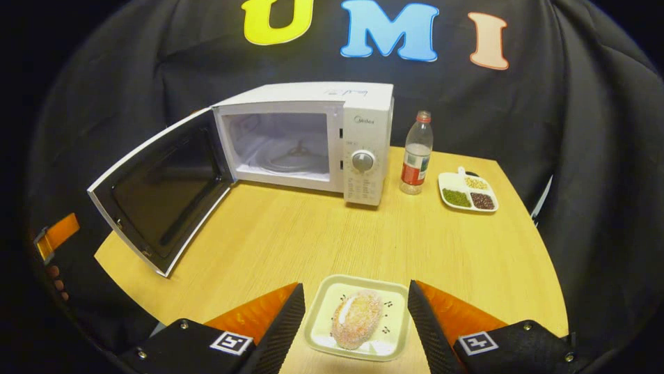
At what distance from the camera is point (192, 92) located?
2.564 feet

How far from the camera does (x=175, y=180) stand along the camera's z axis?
1.241ft

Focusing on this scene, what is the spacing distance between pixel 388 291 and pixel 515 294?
0.777ft

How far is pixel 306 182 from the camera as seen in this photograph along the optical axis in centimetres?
50.9

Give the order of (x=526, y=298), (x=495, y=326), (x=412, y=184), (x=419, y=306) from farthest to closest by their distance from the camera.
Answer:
(x=412, y=184)
(x=526, y=298)
(x=419, y=306)
(x=495, y=326)

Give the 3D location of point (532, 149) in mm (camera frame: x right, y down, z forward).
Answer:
(803, -188, 626)

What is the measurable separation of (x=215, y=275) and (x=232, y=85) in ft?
2.702

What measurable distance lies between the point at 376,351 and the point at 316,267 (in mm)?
185

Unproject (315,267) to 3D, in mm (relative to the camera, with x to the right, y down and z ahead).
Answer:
(-30, 154, 355)

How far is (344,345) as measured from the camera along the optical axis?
8.72 inches

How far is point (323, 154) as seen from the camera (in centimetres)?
59.3

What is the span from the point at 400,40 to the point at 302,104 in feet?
1.725

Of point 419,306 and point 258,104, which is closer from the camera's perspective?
point 419,306

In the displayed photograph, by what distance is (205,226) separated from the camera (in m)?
0.446

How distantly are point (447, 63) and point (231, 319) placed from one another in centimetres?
88.0

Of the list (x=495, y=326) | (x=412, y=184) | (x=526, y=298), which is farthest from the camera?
(x=412, y=184)

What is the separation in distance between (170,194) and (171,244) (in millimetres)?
116

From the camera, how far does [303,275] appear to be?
34.2 centimetres

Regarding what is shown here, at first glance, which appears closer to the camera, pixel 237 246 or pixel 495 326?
pixel 495 326

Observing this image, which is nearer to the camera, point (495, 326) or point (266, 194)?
point (495, 326)

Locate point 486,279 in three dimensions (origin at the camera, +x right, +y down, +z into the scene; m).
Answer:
(0.264, 0.183, 0.287)

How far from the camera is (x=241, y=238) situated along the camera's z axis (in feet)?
1.364

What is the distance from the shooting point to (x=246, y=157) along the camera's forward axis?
58.9cm
